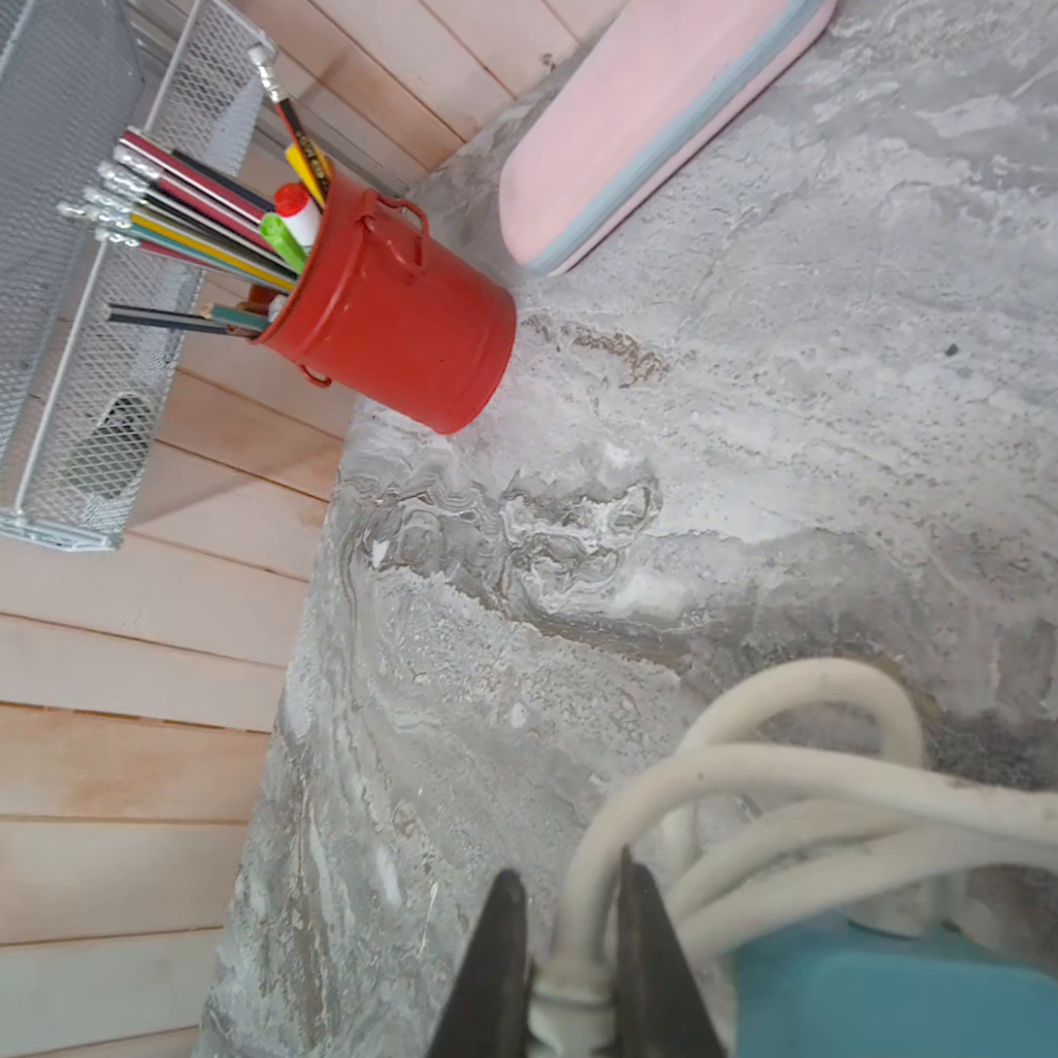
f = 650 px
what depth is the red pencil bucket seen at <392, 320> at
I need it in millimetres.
Approx. 326 millimetres.
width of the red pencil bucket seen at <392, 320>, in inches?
Approx. 4 inches.
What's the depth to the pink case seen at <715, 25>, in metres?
Approx. 0.26 metres.
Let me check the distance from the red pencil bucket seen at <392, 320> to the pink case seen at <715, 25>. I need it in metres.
Approx. 0.19 metres.
